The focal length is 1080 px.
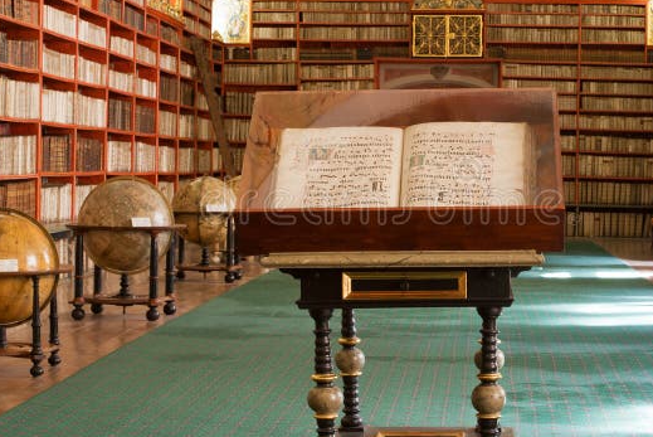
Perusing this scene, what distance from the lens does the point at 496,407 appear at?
3981 millimetres

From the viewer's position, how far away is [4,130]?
12.7m

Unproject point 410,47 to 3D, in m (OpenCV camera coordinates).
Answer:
(1.72, -3.50, 21.99)

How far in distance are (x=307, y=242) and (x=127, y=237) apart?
6.09 meters

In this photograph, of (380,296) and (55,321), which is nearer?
(380,296)

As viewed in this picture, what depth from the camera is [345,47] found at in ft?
73.0

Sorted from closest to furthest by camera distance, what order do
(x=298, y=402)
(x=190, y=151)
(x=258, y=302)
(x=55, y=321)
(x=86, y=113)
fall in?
(x=298, y=402) < (x=55, y=321) < (x=258, y=302) < (x=86, y=113) < (x=190, y=151)

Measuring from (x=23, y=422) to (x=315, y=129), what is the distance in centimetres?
273

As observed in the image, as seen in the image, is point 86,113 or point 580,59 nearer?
point 86,113

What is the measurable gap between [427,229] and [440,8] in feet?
61.8

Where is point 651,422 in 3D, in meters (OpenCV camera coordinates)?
(1.75, 1.10, 5.77)

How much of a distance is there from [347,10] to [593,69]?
5193 mm

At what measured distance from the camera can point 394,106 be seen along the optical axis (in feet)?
14.1

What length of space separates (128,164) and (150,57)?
204 centimetres

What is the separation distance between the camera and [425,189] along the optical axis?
390 cm

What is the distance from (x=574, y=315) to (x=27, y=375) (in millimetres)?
5220

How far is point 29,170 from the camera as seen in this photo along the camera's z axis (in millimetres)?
12379

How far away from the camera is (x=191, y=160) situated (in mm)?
20128

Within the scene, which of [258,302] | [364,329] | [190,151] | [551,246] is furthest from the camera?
[190,151]

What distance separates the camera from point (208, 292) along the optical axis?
39.8 ft

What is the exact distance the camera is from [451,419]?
5.84 m

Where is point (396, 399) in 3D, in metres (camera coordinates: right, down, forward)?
(0.42, 1.07, 6.38)
